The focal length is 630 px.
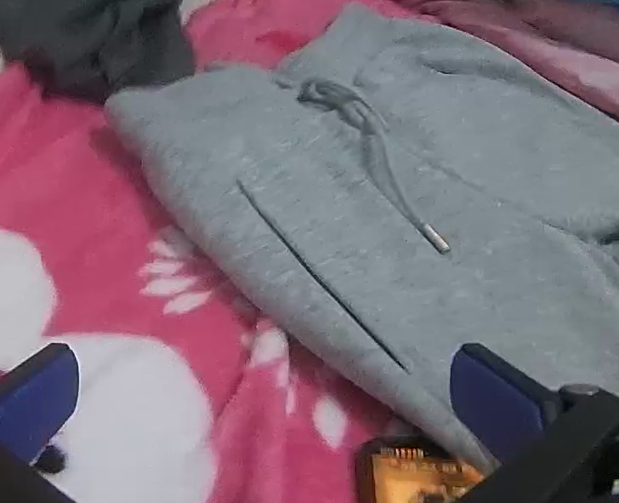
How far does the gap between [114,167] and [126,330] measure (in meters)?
0.12

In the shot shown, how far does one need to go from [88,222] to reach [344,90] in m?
0.21

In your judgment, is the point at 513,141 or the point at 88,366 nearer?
the point at 88,366

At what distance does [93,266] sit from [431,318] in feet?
0.54

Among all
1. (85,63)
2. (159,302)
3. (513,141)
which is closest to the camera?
(159,302)

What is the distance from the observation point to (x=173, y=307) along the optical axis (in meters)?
0.27

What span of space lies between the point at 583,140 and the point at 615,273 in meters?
0.20

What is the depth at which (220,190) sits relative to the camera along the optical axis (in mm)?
315

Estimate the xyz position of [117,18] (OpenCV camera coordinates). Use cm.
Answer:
(-12.6, -15.4, 38.7)

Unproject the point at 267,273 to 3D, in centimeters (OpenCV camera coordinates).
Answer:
(-1.9, 1.0, 28.6)

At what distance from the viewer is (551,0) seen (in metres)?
0.63

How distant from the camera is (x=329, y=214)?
0.34 meters

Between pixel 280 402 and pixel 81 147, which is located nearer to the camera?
pixel 280 402

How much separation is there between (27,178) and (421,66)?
0.37 m

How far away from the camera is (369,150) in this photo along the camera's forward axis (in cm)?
40.9

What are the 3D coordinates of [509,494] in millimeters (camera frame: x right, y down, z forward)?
(25, 30, 72)

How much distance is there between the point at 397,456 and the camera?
0.817 feet

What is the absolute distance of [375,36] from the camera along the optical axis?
1.774 feet

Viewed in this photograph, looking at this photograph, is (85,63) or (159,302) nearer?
(159,302)

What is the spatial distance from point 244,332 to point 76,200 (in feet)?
0.37

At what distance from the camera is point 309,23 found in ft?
1.84

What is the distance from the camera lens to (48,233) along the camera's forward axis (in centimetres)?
28.4

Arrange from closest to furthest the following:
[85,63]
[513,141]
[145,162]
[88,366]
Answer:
[88,366]
[145,162]
[85,63]
[513,141]
